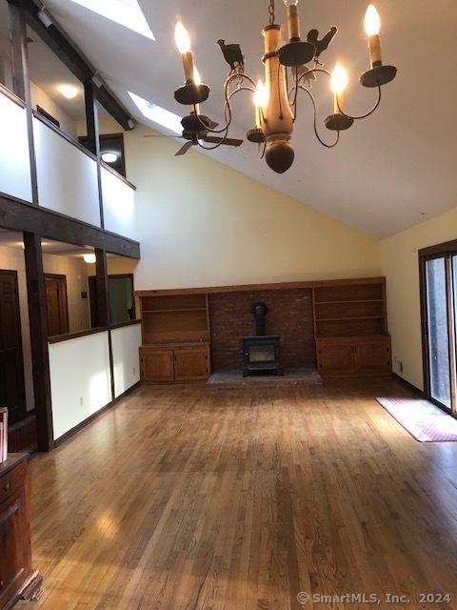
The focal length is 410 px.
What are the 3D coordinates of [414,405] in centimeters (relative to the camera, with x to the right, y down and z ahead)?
(239, 129, 530)

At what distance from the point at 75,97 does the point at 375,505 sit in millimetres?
6929

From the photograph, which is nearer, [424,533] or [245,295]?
[424,533]

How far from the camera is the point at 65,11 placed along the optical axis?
14.2ft

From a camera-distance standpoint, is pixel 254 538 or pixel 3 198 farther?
pixel 3 198

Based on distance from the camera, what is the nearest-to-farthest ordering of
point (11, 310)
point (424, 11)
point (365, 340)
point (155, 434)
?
point (424, 11) < point (155, 434) < point (11, 310) < point (365, 340)

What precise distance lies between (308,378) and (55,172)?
186 inches

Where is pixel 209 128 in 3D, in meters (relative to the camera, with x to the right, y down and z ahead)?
(-0.09, -0.87, 2.03)

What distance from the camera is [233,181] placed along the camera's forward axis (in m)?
7.72

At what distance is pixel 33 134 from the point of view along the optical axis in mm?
4289

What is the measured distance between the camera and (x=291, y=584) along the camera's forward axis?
7.00 ft

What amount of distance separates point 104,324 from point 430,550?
4830 millimetres

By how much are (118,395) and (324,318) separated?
12.6 feet

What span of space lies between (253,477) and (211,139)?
8.65ft

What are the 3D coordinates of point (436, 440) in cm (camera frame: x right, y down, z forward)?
(204, 133, 404)

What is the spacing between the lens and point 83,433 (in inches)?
191

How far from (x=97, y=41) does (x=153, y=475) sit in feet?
15.3

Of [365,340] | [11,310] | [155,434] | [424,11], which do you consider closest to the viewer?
[424,11]

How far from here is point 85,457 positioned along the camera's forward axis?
161 inches

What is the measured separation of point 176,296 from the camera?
26.0 ft

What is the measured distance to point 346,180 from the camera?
5.12 metres

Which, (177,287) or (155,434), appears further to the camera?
(177,287)

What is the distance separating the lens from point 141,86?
206 inches
